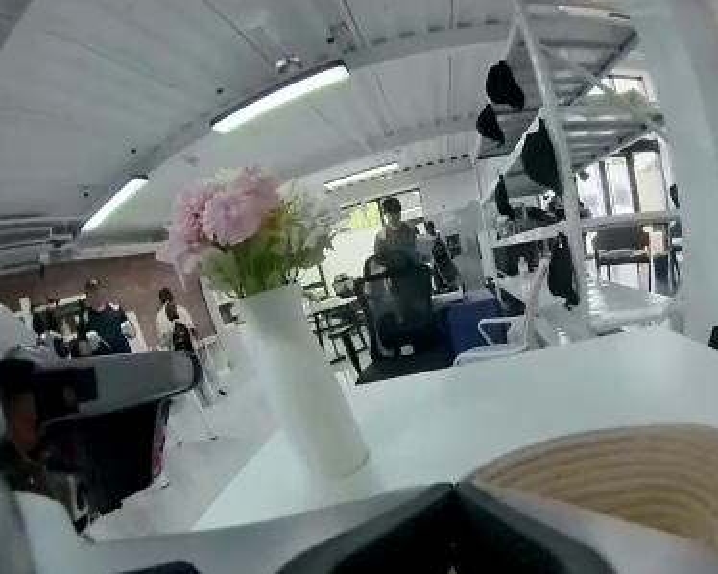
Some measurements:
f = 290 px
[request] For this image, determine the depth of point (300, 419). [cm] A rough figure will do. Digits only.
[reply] 32
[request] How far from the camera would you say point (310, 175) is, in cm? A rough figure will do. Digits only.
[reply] 451
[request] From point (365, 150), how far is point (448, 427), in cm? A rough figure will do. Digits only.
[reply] 426
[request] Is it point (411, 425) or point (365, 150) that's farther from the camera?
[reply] point (365, 150)
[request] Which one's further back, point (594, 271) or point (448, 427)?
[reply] point (594, 271)
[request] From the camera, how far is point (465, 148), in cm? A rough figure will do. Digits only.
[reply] 395
